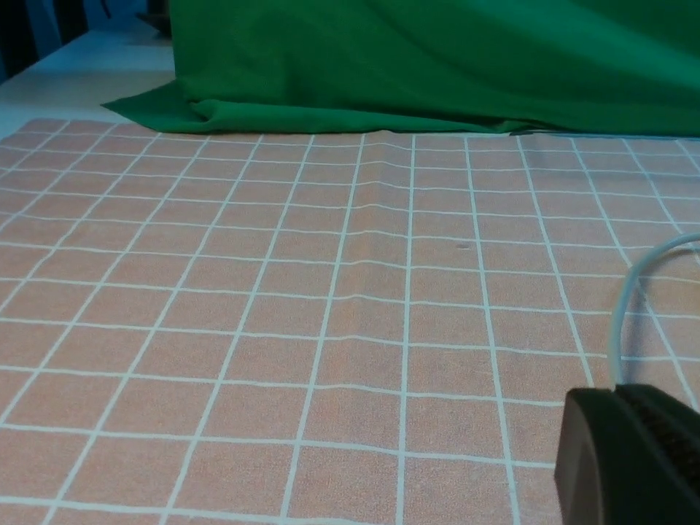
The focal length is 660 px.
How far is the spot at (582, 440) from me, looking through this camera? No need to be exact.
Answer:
10 centimeters
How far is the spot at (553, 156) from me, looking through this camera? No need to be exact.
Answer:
54 centimeters
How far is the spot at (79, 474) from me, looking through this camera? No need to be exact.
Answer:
28 centimeters
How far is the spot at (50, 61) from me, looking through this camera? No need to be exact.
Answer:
75 centimeters
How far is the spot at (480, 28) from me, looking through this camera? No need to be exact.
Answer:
54 centimeters
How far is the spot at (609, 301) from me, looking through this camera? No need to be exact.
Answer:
38 centimeters
